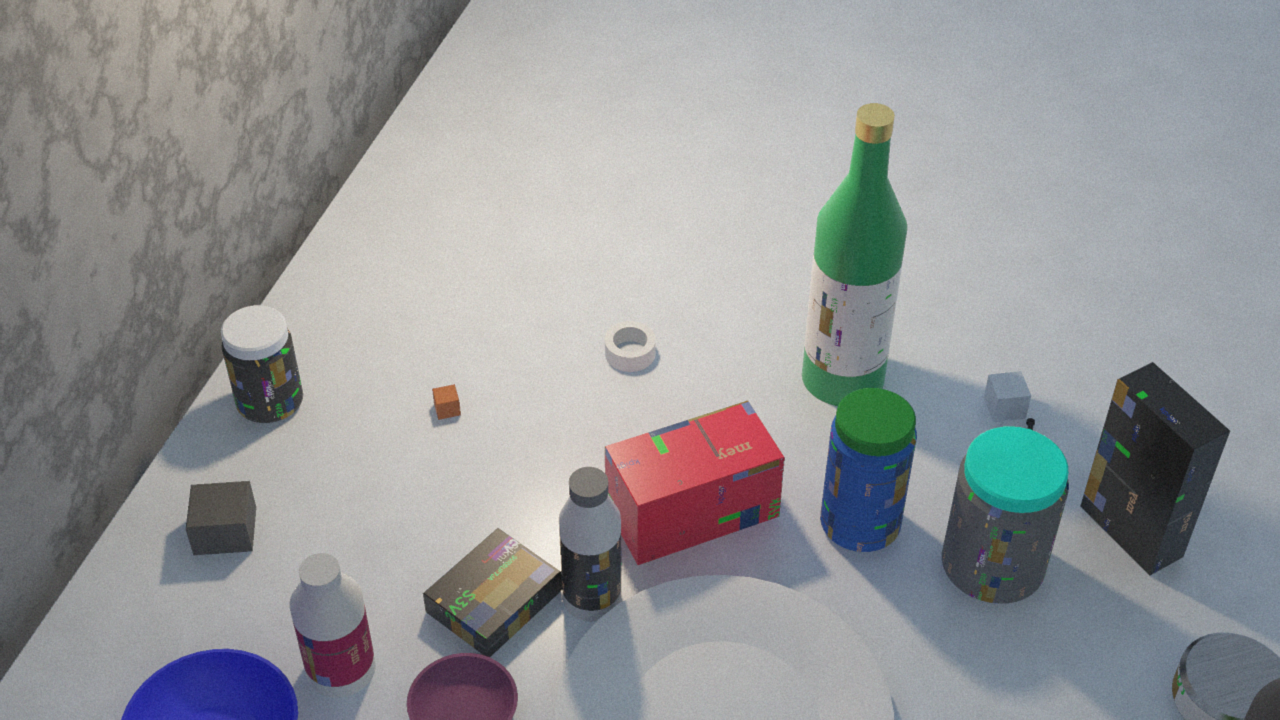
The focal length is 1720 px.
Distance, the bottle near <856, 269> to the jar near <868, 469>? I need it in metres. Around 0.18 m
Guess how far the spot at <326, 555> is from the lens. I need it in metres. Around 1.27 m
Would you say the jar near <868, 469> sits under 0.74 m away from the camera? No
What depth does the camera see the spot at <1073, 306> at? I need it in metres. Around 1.64 m
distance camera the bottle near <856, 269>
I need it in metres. Around 1.43 m
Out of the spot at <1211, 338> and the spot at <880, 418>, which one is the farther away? The spot at <1211, 338>
